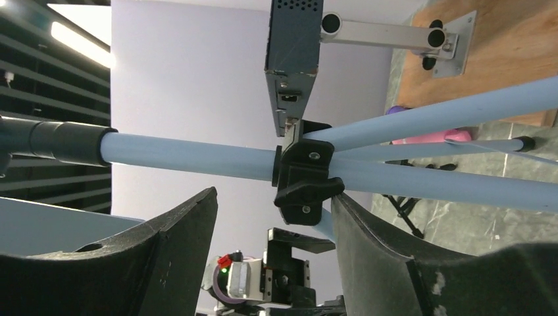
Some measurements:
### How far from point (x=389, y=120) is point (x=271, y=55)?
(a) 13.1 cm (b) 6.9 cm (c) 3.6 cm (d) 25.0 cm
(a)

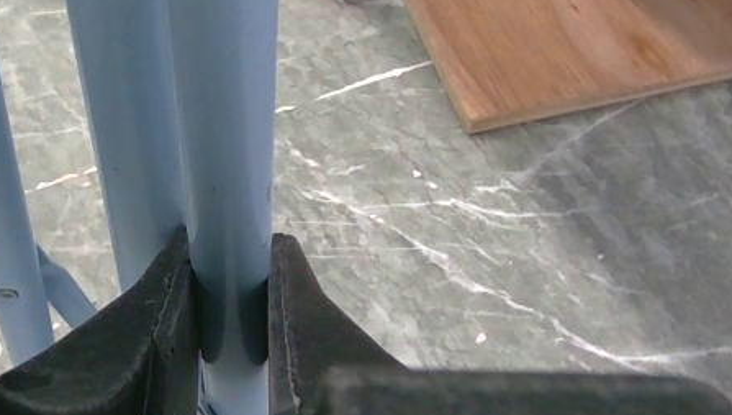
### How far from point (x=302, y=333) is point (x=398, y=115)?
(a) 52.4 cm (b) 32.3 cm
(b)

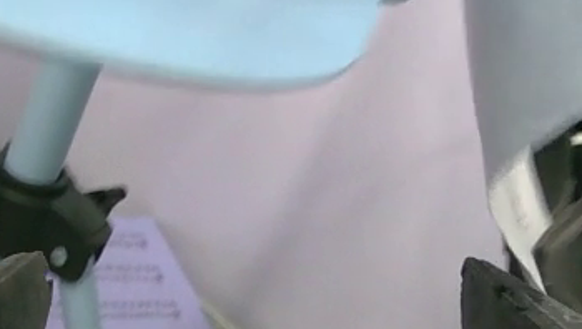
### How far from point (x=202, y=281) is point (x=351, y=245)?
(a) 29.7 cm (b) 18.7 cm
(b)

